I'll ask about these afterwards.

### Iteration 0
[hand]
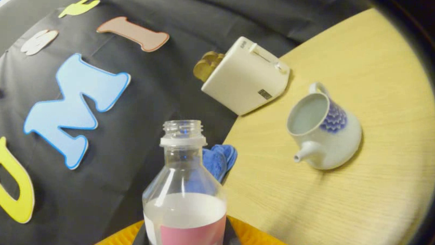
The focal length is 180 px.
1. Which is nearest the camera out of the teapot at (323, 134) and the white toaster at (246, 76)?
The teapot
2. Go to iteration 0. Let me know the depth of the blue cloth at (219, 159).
43 centimetres
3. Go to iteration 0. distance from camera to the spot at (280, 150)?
31 centimetres

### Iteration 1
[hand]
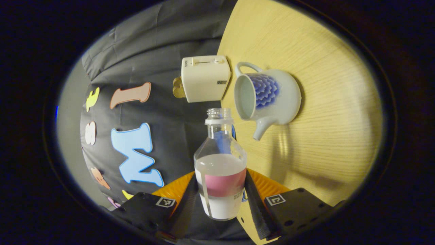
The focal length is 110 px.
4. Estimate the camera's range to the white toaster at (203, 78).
31 centimetres

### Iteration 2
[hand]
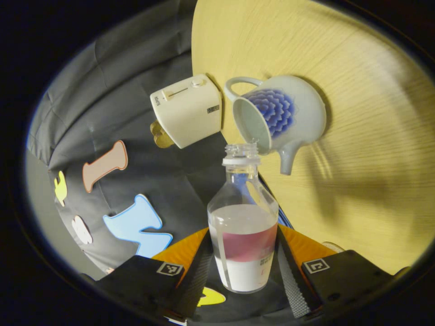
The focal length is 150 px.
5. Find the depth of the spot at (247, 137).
14 centimetres

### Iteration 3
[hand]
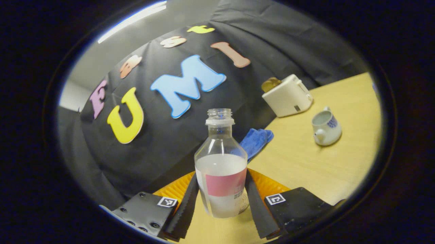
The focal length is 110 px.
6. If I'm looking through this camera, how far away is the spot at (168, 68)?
58 centimetres
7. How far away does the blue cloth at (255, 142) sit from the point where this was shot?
48 centimetres
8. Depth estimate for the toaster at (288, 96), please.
39 centimetres
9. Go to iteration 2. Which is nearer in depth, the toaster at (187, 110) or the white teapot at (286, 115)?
The white teapot
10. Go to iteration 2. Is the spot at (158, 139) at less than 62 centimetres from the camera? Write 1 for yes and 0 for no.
1
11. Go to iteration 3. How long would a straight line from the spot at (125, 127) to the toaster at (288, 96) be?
95 centimetres
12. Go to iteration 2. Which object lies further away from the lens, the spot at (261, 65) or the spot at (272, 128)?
The spot at (261, 65)
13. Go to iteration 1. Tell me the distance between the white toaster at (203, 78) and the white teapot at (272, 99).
27 centimetres
